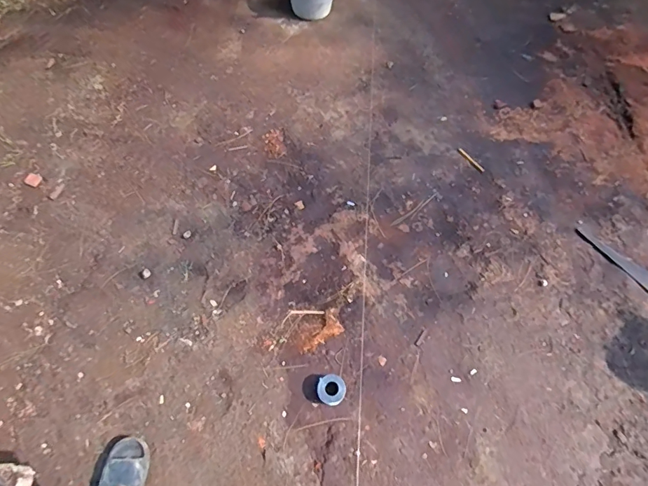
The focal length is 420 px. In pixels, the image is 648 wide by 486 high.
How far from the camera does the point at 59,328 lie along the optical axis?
1258 mm

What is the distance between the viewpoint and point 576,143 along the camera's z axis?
166.4 cm

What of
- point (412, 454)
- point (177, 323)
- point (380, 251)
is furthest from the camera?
point (380, 251)

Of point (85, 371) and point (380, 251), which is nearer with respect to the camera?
point (85, 371)

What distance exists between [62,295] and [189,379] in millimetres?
487

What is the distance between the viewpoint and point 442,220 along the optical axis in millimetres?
1535

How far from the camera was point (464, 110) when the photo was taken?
5.713ft

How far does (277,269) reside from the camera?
4.664 ft

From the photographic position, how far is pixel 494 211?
5.062ft

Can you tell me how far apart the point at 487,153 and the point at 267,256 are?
95.0cm

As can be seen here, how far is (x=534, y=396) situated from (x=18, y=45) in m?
2.253

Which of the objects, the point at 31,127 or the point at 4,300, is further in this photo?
the point at 31,127

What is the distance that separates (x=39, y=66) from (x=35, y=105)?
0.608ft

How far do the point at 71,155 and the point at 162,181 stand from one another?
0.338 metres

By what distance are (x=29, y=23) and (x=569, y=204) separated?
224.5 cm

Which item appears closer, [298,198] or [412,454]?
[412,454]

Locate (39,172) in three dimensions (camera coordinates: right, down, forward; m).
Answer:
(-0.993, -0.246, 1.467)

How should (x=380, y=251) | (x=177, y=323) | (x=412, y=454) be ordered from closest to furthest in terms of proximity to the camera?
(x=412, y=454) < (x=177, y=323) < (x=380, y=251)

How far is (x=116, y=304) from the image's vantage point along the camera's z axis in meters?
1.318

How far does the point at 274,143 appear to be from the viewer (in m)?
1.648

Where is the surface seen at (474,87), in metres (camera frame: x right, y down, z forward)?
(0.642, -0.665, 1.793)

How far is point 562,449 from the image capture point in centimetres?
120.9

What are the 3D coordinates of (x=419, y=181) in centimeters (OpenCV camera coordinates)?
(35.9, -23.1, 158.3)
